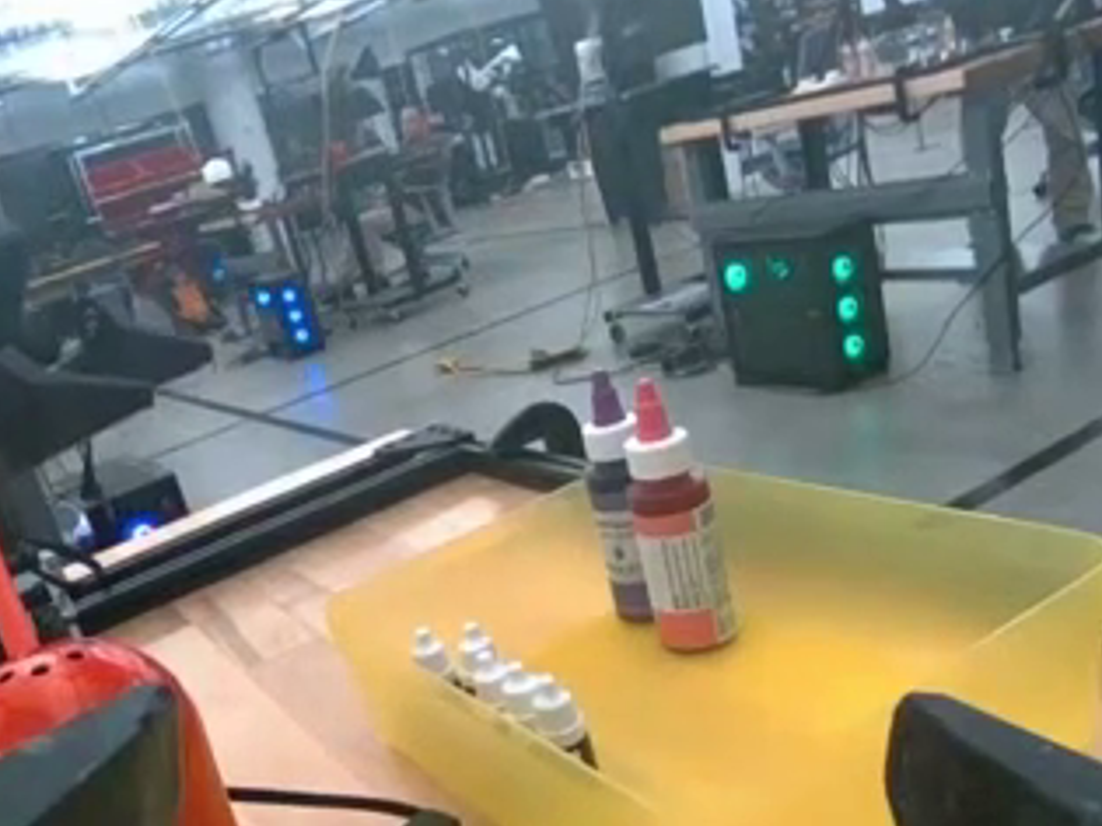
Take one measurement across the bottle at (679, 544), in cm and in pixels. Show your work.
Physical span: about 12.1 cm
Edge pixels: (643, 379), (702, 649)
Apparent span = sqrt((702 - 643)^2 + (649 - 379)^2) = 276 px
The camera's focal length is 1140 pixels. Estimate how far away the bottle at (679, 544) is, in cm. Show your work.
Depth = focal length * physical span / apparent span = 1140 * 12.1 / 276 = 50.0 cm
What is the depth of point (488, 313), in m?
4.514
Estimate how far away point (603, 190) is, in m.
4.126
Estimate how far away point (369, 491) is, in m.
0.818
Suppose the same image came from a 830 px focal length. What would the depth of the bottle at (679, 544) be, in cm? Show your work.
Depth = focal length * physical span / apparent span = 830 * 12.1 / 276 = 36.4 cm
